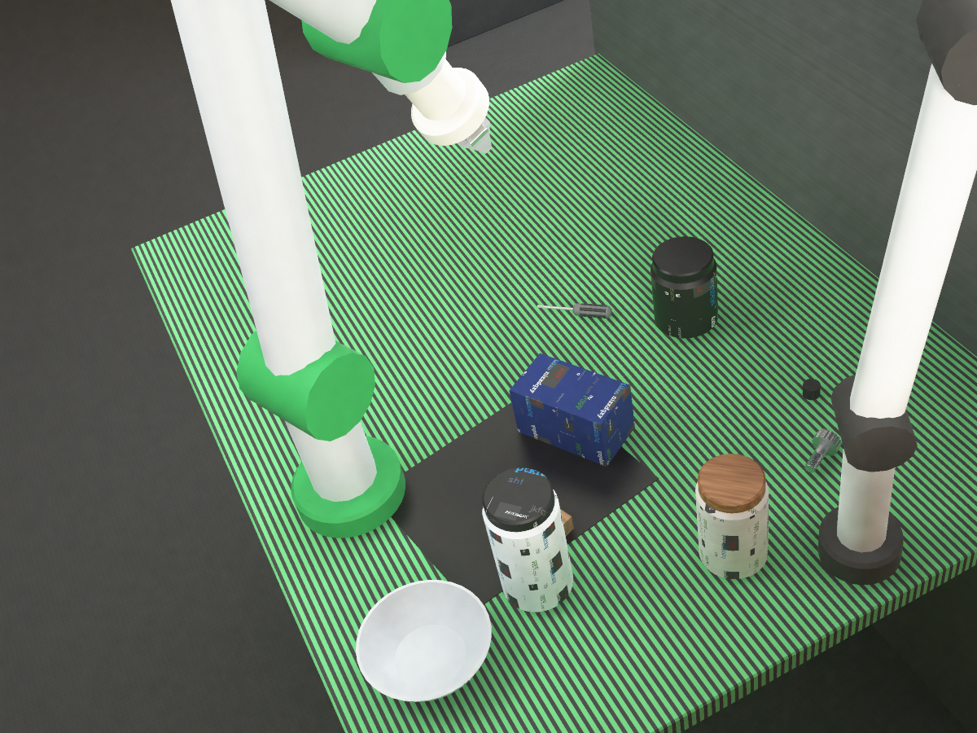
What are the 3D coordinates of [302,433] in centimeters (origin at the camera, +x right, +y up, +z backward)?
(-19.2, -6.9, -120.1)

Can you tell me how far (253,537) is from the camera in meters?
2.226

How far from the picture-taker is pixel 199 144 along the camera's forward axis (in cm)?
324.4

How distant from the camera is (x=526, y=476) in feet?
3.639

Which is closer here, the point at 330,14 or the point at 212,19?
the point at 212,19

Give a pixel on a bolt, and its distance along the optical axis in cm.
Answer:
(823, 448), 124.1 cm

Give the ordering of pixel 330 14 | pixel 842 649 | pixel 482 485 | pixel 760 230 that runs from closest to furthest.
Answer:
1. pixel 330 14
2. pixel 482 485
3. pixel 760 230
4. pixel 842 649

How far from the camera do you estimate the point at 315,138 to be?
316.7 cm

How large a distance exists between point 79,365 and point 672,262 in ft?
5.719

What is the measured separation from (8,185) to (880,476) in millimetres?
2850

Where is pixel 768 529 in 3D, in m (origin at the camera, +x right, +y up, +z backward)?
(0.290, -0.169, -1.204)

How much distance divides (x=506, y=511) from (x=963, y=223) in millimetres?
589

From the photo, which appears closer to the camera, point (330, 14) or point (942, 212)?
point (942, 212)

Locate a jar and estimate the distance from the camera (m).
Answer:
(732, 515), 1.094 m

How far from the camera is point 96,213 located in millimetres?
3086

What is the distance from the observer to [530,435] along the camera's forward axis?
52.80 inches

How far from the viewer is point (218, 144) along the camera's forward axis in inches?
38.83

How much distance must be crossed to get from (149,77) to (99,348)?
1214 millimetres

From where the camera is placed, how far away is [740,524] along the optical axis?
1099 millimetres
